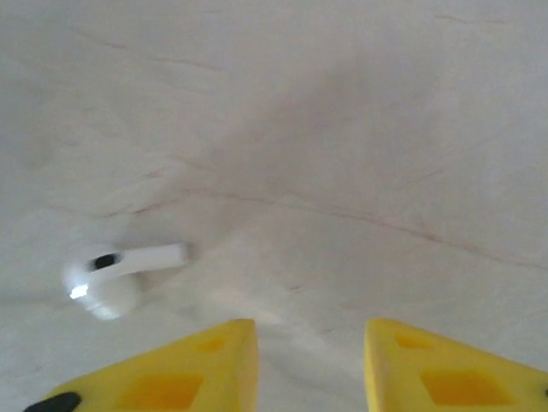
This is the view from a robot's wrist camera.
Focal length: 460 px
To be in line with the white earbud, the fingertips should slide 62 mm left.
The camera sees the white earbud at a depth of 136 mm.
